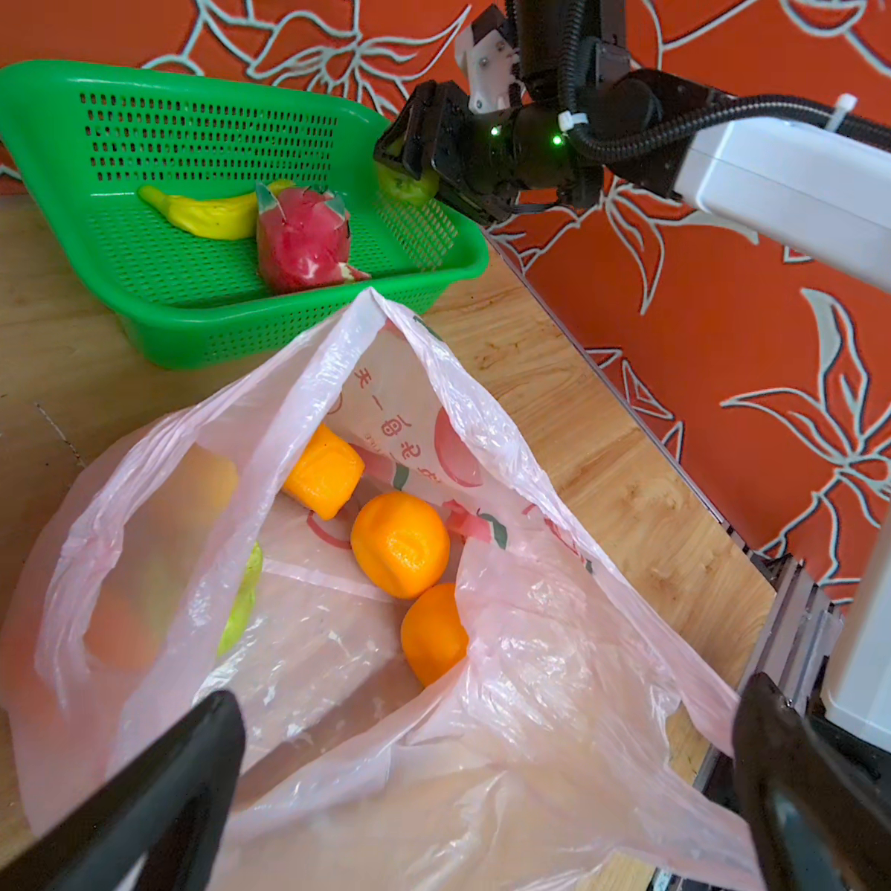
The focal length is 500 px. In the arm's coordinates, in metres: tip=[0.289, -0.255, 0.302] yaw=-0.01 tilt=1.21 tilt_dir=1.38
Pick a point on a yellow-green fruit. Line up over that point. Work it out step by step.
Yellow-green fruit: pixel (408, 184)
Where the gripper would land: (260, 833)
Gap right in the image ≈ -0.011 m (measured in the arm's xy plane; from this camera angle, the point appears right of the landing spot)
Gap up in the image ≈ 0.420 m
Image right, in the arm's axes = (cos(yaw), sin(yaw)) = (cos(-0.01), sin(-0.01)) = (1.000, -0.010)
Image up, in the arm's axes = (-sin(yaw), cos(yaw)) = (0.010, 1.000)
Move = gap right × image right + gap up × image up = -0.011 × (1.000, -0.010) + 0.420 × (0.010, 1.000) = (-0.007, 0.420) m
Goal = tip + move = (0.289, -0.255) + (-0.007, 0.420) = (0.282, 0.165) m
Length of the move = √((-0.007)² + 0.420²) = 0.420 m
Lined up already (within 0.02 m)? 0.420 ≥ 0.02, so no
